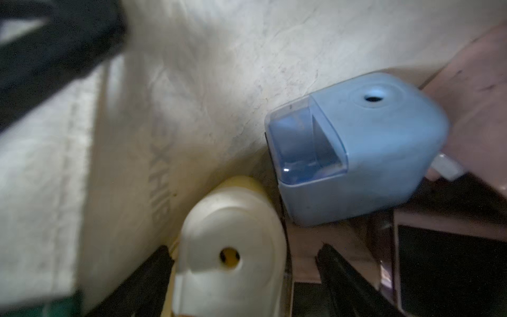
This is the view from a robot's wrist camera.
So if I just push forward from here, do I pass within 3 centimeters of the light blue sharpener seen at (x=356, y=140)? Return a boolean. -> false
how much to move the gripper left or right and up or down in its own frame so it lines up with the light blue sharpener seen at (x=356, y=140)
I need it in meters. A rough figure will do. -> 0.05 meters to the right, then 0.06 meters up
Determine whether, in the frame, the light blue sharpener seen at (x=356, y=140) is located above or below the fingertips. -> above
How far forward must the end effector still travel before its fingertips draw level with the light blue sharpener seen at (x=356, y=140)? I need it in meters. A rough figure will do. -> 0.01 meters
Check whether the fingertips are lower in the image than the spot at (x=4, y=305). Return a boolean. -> false
